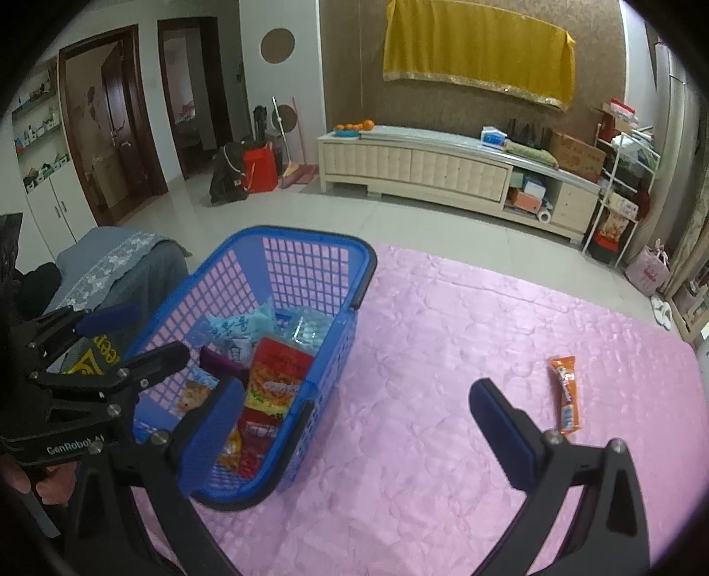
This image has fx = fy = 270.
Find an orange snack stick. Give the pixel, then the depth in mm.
(566, 395), 233mm
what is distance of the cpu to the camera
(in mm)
No cpu in this image.
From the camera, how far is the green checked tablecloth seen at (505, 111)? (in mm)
Not in this picture.
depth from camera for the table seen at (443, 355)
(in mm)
311
